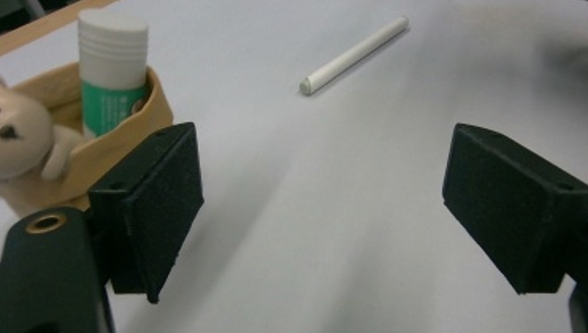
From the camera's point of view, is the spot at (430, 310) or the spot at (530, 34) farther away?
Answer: spot at (530, 34)
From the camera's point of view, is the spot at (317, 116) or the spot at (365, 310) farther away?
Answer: spot at (317, 116)
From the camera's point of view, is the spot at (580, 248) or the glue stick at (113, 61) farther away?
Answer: glue stick at (113, 61)
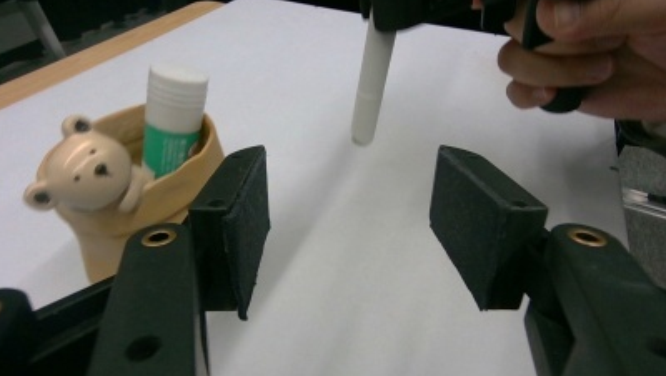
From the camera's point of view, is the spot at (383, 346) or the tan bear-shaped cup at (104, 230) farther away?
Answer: spot at (383, 346)
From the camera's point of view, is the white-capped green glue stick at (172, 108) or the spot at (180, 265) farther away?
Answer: white-capped green glue stick at (172, 108)
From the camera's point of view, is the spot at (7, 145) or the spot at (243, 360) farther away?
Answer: spot at (7, 145)
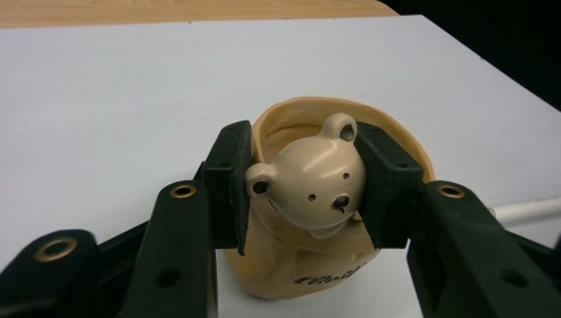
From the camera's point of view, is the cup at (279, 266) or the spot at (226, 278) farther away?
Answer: spot at (226, 278)
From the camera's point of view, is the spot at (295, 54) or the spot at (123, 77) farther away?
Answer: spot at (295, 54)
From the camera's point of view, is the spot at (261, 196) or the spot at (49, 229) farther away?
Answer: spot at (49, 229)
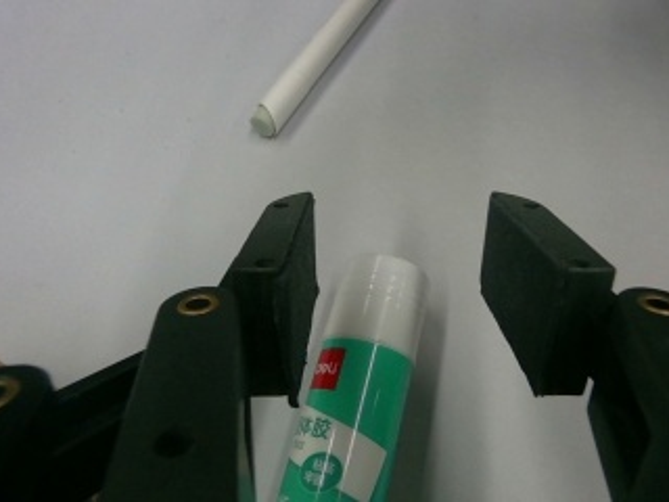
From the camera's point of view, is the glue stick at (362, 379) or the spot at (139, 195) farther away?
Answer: spot at (139, 195)
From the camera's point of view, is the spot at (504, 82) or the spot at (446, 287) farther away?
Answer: spot at (504, 82)
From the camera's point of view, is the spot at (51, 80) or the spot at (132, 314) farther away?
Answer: spot at (51, 80)
